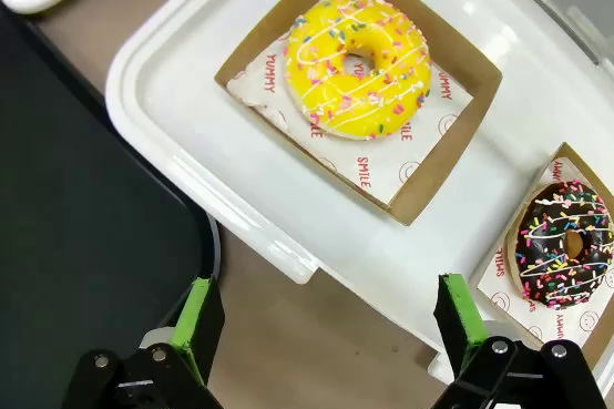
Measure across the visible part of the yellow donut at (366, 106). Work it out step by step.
Actual size ≈ 8.8 cm
Opposite edges: (286, 67), (429, 67)
Size in pixels = 429 − 286 = 143 px
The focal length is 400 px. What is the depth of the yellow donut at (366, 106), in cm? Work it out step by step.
Depth = focal length × actual size ÷ size in pixels = 400 × 8.8 ÷ 143 = 24.6 cm
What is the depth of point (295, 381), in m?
0.231
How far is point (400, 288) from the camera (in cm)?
25.0
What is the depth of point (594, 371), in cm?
25.3
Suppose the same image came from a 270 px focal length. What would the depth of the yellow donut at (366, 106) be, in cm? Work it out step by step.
Depth = focal length × actual size ÷ size in pixels = 270 × 8.8 ÷ 143 = 16.6 cm
